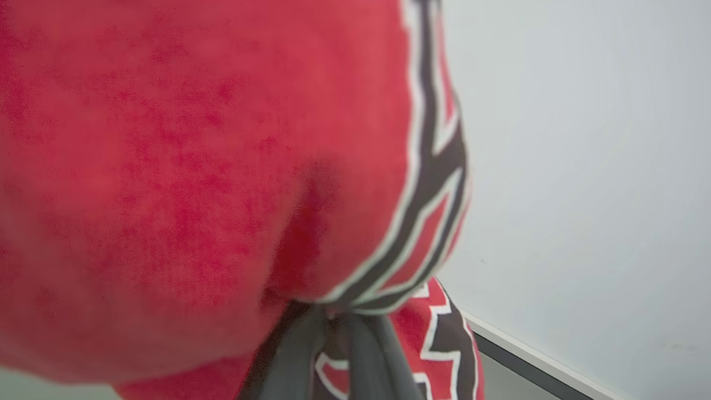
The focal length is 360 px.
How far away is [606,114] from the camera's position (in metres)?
0.468

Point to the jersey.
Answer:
[164, 151]

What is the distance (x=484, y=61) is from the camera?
542mm

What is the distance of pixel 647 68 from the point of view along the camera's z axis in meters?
0.428

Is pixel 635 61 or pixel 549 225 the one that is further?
pixel 549 225

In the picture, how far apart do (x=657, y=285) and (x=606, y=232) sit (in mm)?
96

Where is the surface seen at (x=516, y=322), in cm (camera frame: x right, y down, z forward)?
(29.3, 22.6, 65.0)

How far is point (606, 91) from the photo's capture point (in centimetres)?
46.0

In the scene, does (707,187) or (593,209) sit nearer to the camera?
(707,187)

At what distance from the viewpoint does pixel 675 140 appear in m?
0.431

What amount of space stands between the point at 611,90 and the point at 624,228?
0.186 meters

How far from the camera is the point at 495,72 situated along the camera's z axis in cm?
53.7

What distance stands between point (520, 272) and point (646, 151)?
260 mm

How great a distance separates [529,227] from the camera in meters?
0.579

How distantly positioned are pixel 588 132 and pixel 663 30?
13.2cm

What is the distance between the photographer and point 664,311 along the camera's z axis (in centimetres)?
49.2

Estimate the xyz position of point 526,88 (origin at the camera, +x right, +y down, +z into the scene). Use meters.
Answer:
(0.238, -0.156, 0.518)
